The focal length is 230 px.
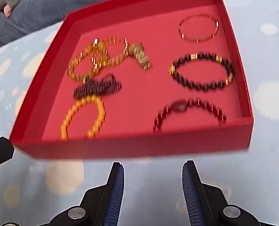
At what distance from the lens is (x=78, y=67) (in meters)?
0.328

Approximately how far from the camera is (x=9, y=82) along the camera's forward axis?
0.401 metres

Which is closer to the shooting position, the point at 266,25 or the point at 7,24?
the point at 266,25

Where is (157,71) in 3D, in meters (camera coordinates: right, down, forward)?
(0.021, -0.049, 0.268)

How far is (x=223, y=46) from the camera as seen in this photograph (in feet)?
0.830

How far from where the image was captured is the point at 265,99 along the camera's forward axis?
198mm

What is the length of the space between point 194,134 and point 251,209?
3.02 inches

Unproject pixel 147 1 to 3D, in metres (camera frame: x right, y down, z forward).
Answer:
(0.010, -0.169, 0.318)

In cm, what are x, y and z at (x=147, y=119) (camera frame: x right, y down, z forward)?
(0.8, 0.7, 23.4)

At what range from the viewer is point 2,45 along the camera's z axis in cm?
97.9

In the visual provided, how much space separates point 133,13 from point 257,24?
0.188 metres

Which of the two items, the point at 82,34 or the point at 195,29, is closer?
the point at 195,29

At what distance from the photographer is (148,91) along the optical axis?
0.256 m

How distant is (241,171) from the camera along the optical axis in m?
0.171

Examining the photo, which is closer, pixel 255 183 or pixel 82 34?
pixel 255 183

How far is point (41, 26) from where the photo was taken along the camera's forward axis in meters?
0.892

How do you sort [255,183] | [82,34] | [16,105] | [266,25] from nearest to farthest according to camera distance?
[255,183] < [266,25] < [16,105] < [82,34]

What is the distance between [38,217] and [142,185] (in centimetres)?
12.4

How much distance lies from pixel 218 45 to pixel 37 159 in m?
0.259

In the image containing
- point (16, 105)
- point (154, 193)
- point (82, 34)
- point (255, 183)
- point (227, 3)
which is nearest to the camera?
point (255, 183)

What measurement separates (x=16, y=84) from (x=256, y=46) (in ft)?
1.301

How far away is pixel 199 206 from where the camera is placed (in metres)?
0.083

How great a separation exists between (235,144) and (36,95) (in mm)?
236
